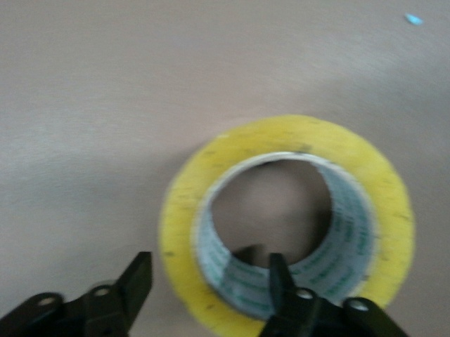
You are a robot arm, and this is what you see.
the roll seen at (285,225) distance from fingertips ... 5 cm
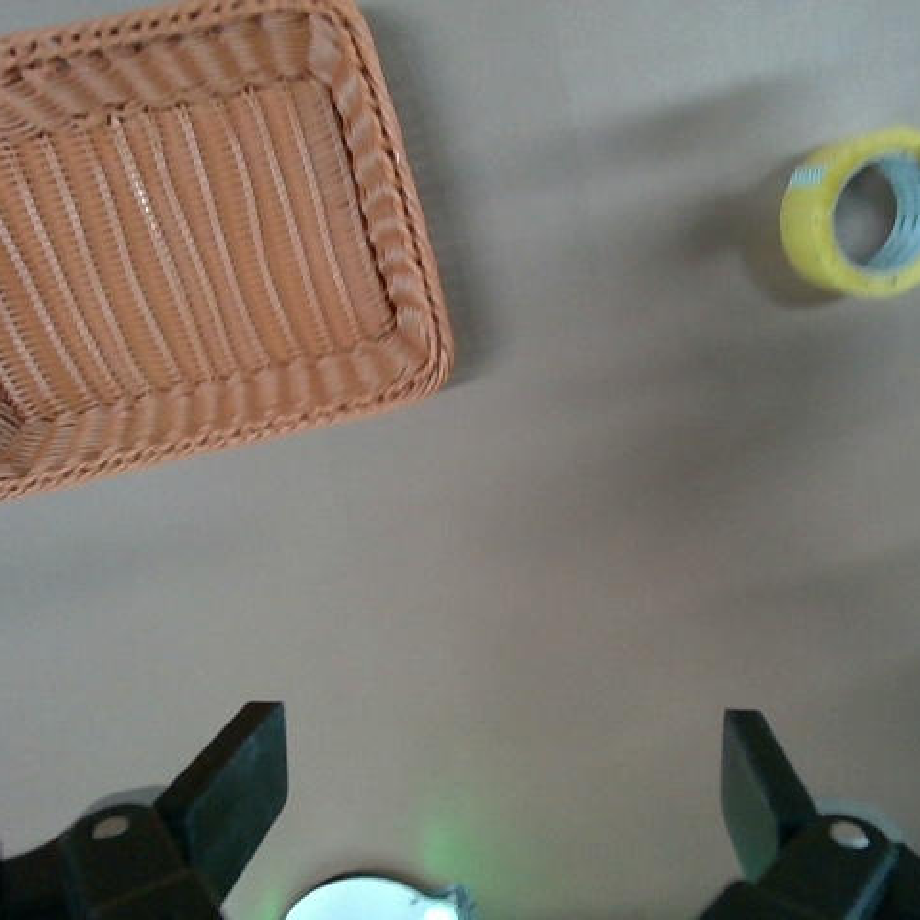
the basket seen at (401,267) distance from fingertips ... 38 cm
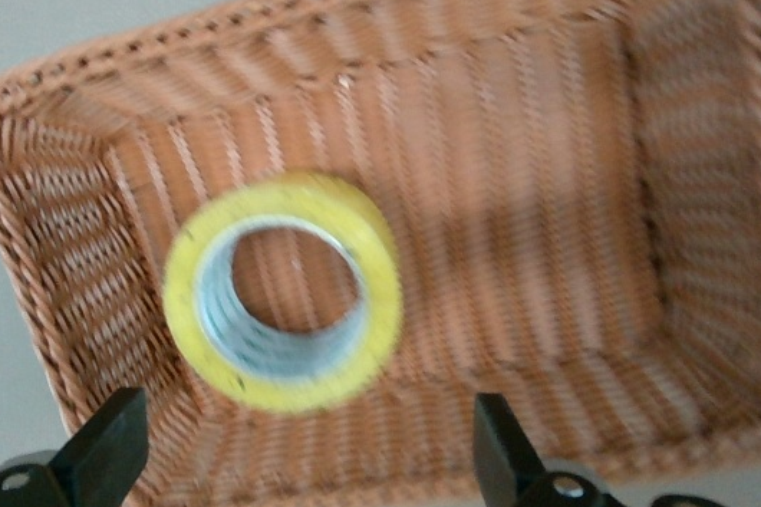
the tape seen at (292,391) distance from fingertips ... 11 cm
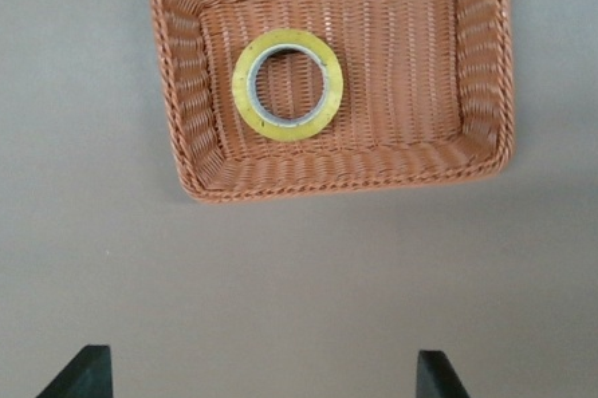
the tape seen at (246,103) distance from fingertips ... 39 cm
